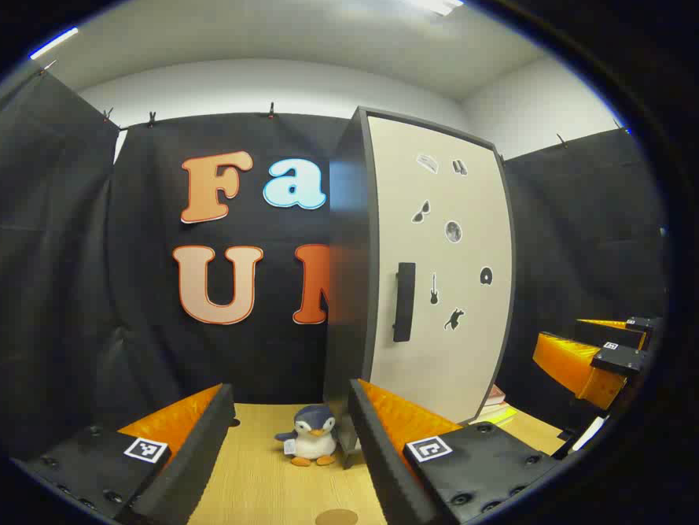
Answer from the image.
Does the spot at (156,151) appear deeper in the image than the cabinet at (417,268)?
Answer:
yes
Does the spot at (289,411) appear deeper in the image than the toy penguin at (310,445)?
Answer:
yes
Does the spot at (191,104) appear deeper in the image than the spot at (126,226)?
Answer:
yes
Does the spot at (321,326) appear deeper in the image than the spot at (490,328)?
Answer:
yes
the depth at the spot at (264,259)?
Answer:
33.3 inches
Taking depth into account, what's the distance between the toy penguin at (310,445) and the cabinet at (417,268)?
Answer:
21.9 inches
